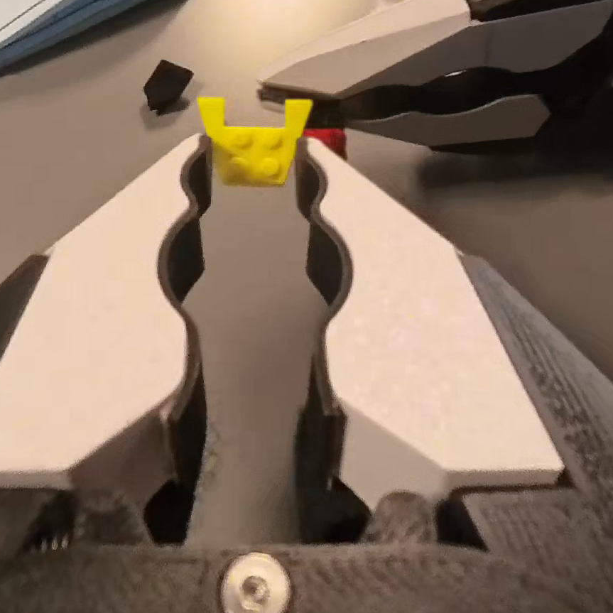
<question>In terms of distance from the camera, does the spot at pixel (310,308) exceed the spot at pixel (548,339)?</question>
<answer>Yep.</answer>
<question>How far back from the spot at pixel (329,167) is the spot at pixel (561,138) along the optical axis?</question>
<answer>10 cm.</answer>
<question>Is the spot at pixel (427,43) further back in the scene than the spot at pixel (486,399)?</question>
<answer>Yep.</answer>
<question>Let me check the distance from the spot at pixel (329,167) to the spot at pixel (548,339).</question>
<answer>5 cm.</answer>
